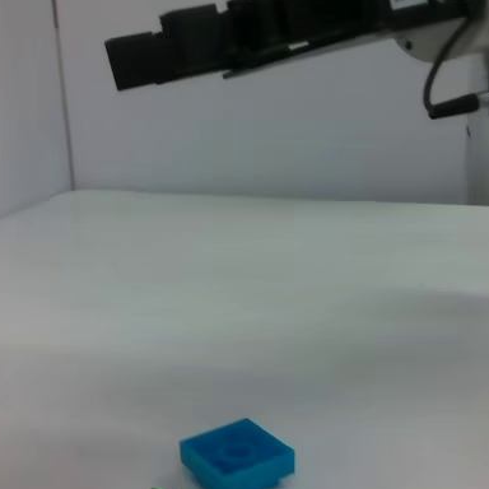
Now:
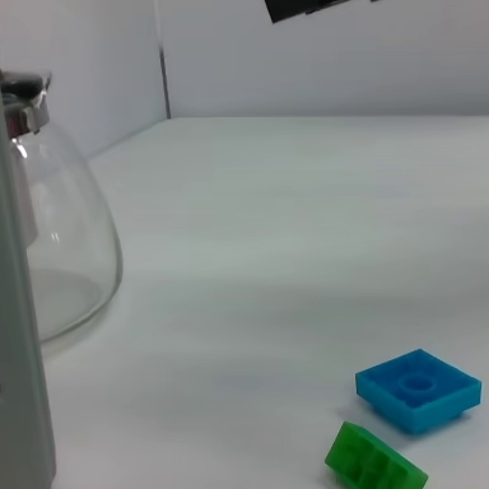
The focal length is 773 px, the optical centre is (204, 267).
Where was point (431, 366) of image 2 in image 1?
[253, 434]
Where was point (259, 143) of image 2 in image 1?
[154, 217]
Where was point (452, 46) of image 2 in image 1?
[340, 136]
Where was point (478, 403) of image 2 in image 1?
[292, 471]
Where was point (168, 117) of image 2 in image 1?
[73, 188]
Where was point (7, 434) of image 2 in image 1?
out of view
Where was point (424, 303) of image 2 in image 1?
[270, 375]
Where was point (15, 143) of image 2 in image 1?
out of view
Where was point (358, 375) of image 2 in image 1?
[182, 443]
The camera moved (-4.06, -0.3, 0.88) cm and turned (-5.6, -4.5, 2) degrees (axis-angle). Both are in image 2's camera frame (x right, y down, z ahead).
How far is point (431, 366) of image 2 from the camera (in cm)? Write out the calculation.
Same point in image 1: (253, 434)
Lens distortion: small
Without the rotation = (253, 434) rotated by (5.6, 4.5, -2) degrees = (318, 355)
Shift in x = 318 - 431 = -113 px
Pixels from centre = 318 - 204 = 114 px
Depth = (focal length · move right - pixels from centre · move ahead) / shift = (773 · (-4.06) - 114 · 0.88) / (-113) = (-3138.38 - 100.32) / (-113) = -3238.7 / (-113) = 28.7 cm
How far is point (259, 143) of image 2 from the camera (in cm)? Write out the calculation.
Same point in image 1: (154, 217)
Lens distortion: small
Without the rotation = (154, 217) rotated by (5.6, 4.5, -2) degrees = (212, 141)
Shift in x = 212 - 259 = -47 px
Pixels from centre = 212 - 204 = 8 px
Depth = (focal length · move right - pixels from centre · move ahead) / shift = (773 · (-4.06) - 8 · 0.88) / (-47) = (-3138.38 - 7.04) / (-47) = -3145.42 / (-47) = 66.9 cm
